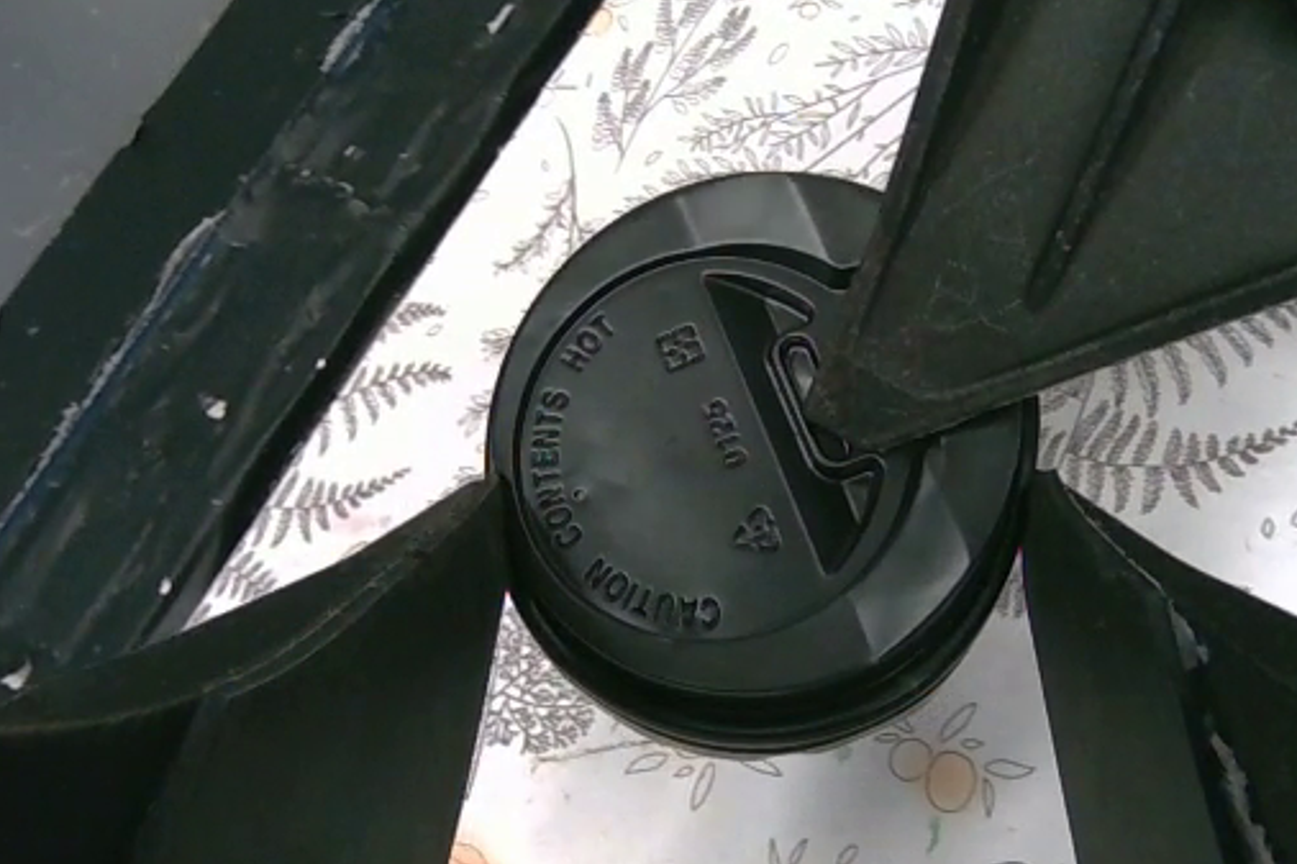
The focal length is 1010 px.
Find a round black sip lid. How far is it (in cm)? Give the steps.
Location: (757, 585)
Opposite edges: (583, 248), (916, 700)
Size in pixels = sqrt((916 - 583)^2 + (700 - 248)^2) = 561 px
Physical size ≈ 8.7 cm
Depth = focal length * physical size / size in pixels = 1010 * 8.7 / 561 = 15.7 cm
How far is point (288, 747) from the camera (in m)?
0.08
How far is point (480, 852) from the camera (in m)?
0.24
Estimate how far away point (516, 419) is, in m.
0.16
